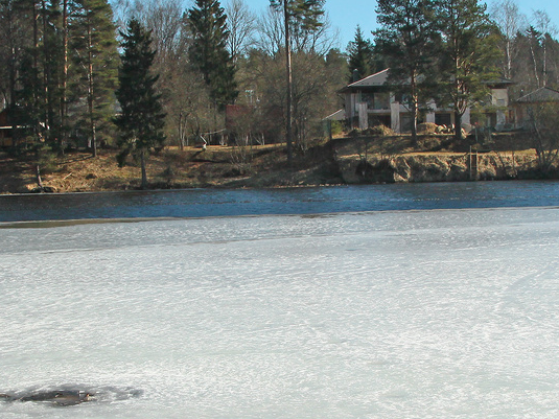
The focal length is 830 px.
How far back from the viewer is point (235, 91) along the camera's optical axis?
7742 centimetres

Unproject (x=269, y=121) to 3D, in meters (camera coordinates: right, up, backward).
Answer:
(-0.82, 6.94, -65.22)

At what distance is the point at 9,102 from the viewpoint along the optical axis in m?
56.8

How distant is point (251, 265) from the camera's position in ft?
44.9

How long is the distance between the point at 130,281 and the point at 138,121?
42373 millimetres

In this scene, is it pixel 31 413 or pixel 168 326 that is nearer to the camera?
pixel 31 413

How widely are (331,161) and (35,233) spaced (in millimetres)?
36165

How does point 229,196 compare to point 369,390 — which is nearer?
point 369,390

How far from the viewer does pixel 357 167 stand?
178 feet

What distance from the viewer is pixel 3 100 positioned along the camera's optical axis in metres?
65.5

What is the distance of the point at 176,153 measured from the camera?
58.2m

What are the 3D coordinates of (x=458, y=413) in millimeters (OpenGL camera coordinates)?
(1234, -1405, -5740)

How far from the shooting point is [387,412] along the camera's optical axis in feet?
19.0

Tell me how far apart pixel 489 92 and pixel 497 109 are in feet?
11.6

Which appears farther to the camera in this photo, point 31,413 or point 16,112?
point 16,112

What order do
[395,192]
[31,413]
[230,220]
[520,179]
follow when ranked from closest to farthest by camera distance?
[31,413] → [230,220] → [395,192] → [520,179]

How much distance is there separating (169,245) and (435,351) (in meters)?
10.9

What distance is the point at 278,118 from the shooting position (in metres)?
64.8

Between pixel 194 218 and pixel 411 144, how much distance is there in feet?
113

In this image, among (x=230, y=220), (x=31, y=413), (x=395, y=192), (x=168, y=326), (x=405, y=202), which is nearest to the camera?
(x=31, y=413)

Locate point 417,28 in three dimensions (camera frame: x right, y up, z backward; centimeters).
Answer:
(989, 1298, -5925)

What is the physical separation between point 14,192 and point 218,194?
539 inches

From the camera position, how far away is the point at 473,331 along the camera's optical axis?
26.9 feet
